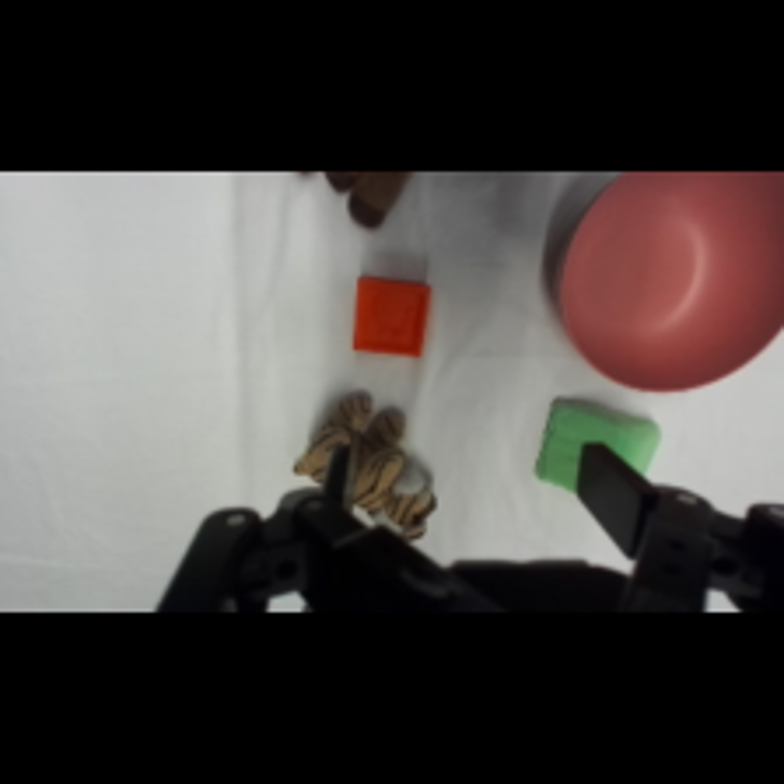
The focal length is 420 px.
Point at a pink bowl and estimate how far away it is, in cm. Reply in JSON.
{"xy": [673, 281], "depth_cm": 36.4}
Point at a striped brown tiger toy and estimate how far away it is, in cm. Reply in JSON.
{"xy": [386, 484], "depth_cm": 36.6}
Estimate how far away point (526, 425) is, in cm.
41.1
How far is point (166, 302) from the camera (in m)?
0.381
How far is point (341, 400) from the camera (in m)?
0.407
